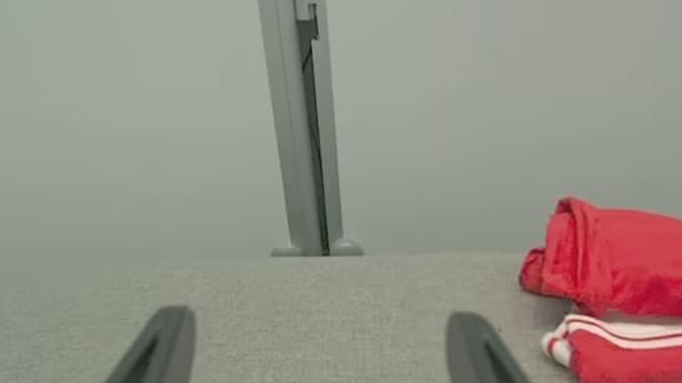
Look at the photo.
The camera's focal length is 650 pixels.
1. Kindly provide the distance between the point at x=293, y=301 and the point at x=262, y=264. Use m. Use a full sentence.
The real-world distance between the point at x=293, y=301 and the point at x=262, y=264 is approximately 0.068 meters.
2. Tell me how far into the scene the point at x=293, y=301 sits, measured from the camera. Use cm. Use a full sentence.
The z-distance from the camera to the point at x=293, y=301 is 38.4 centimeters.
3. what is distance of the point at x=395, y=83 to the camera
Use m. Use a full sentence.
The range from the camera to the point at x=395, y=83 is 0.675 meters.
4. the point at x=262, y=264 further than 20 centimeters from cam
yes
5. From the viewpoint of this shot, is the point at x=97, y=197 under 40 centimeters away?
no
